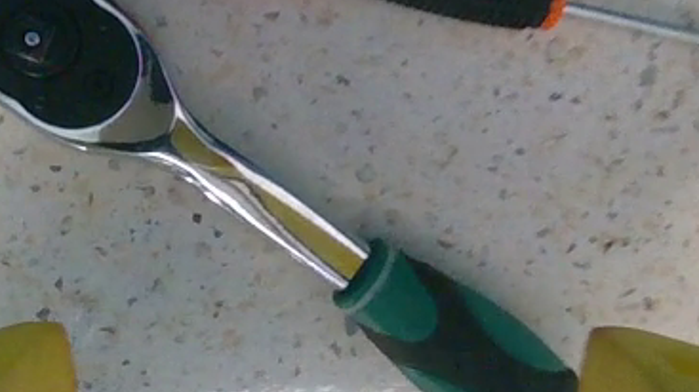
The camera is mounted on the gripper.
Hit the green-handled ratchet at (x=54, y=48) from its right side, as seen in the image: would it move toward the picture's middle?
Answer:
no
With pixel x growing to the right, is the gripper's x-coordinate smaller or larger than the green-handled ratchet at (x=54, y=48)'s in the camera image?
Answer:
larger
